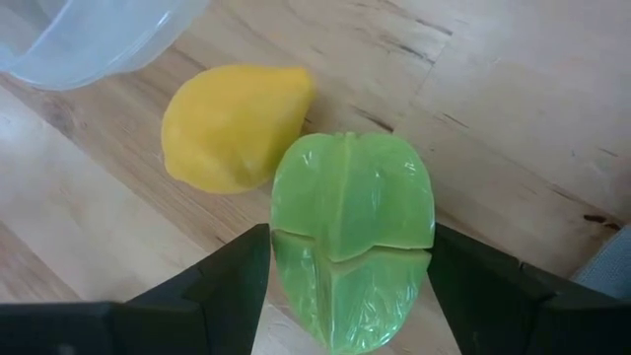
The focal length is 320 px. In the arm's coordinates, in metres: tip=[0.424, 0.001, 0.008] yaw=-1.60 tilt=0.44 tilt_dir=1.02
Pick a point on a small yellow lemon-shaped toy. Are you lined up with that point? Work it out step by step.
Small yellow lemon-shaped toy: at (232, 128)
Where the gripper would land: (348, 233)
Gap right in the image ≈ -0.032 m
Gap up in the image ≈ 0.035 m
Image right, in the arm's axes = (cos(yaw), sin(yaw)) = (cos(-1.60), sin(-1.60)) = (-0.029, -1.000)
Image up, in the arm's axes = (-sin(yaw), cos(yaw)) = (1.000, -0.029)
Move = gap right × image right + gap up × image up = -0.032 × (-0.029, -1.000) + 0.035 × (1.000, -0.029) = (0.036, 0.031) m
New position = tip + move = (0.424, 0.001) + (0.036, 0.031) = (0.460, 0.032) m
Length of the move = √(0.036² + 0.031²) = 0.048 m
Lined up (within 0.02 m)? 0.048 ≥ 0.02, so no
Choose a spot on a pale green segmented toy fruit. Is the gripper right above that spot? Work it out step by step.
Pale green segmented toy fruit: at (351, 232)
Where the gripper would land: (348, 233)
Gap right in the image ≈ 0.008 m
Gap up in the image ≈ 0.007 m
Image right, in the arm's axes = (cos(yaw), sin(yaw)) = (cos(-1.60), sin(-1.60)) = (-0.029, -1.000)
Image up, in the arm's axes = (-sin(yaw), cos(yaw)) = (1.000, -0.029)
Move = gap right × image right + gap up × image up = 0.008 × (-0.029, -1.000) + 0.007 × (1.000, -0.029) = (0.007, -0.008) m
New position = tip + move = (0.424, 0.001) + (0.007, -0.008) = (0.431, -0.007) m
Length of the move = √(0.007² + (-0.008)²) = 0.011 m
Lined up (within 0.02 m)? 0.011 < 0.02, so yes
